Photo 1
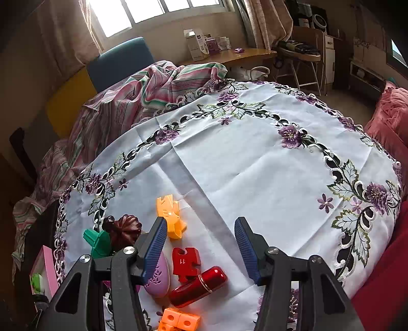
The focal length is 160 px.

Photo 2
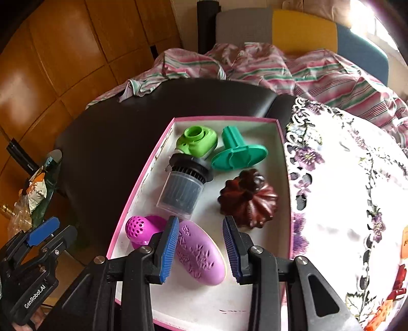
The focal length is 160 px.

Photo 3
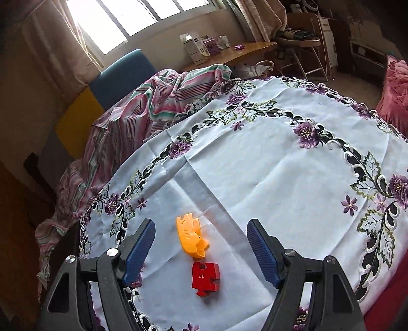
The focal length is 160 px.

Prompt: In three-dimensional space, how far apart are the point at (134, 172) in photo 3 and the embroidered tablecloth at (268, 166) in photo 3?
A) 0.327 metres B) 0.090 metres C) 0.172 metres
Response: A)

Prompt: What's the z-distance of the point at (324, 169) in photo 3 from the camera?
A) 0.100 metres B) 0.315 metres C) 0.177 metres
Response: C)

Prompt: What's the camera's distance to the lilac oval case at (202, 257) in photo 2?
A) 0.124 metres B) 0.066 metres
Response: A)

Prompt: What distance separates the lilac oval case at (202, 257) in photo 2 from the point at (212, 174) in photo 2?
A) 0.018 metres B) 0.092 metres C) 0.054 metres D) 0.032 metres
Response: B)

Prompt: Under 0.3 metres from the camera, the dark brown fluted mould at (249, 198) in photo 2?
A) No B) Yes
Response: B)

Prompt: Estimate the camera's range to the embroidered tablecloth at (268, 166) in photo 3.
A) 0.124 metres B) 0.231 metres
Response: B)

